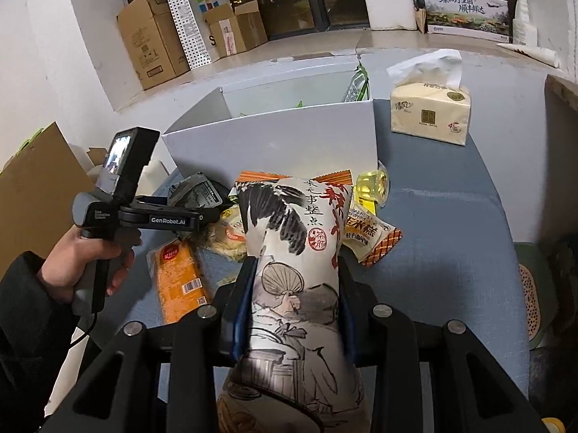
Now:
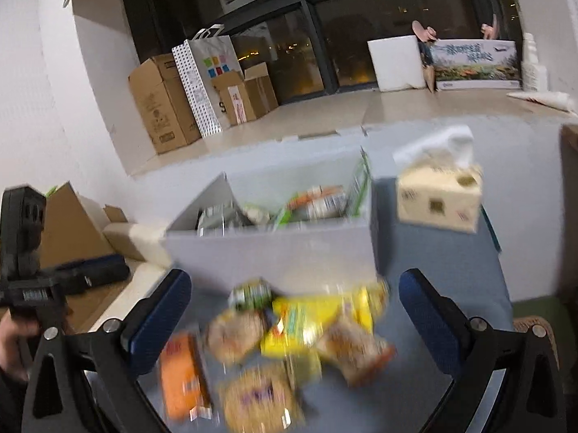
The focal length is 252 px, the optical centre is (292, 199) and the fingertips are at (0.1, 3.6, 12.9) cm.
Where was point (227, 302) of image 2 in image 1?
[230, 194]
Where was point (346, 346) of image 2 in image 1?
[355, 226]
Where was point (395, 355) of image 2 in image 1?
[400, 237]
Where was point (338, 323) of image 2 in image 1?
[345, 203]
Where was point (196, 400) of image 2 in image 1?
[198, 301]
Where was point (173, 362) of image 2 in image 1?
[170, 266]
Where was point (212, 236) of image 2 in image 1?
[214, 123]
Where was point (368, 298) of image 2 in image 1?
[369, 186]
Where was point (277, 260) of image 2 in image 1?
[280, 145]
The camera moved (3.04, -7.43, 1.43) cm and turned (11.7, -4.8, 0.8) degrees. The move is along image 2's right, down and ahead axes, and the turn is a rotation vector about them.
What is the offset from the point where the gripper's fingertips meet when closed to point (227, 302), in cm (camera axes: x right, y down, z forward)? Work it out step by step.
In image 1: (230, 194)
Lens distortion: too large to triangulate
Estimated depth ≈ 34.8 cm
Right of the camera ≈ -9.6 cm
Down from the camera ≈ 15.5 cm
From the fingertips = (right, down, depth) - fingertips = (-9.6, 15.5, 34.8) - (0.1, 3.6, 12.9) = (-9.7, 11.9, 21.9) cm
Between the fingers? no
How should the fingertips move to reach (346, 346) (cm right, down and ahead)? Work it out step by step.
In image 1: (355, 226)
Lens distortion: too large to triangulate
Estimated depth ≈ 22.0 cm
Right of the camera ≈ 5.6 cm
Down from the camera ≈ 14.9 cm
From the fingertips = (right, down, depth) - fingertips = (5.6, 14.9, 22.0) - (0.1, 3.6, 12.9) = (5.5, 11.3, 9.1) cm
Between the fingers? no
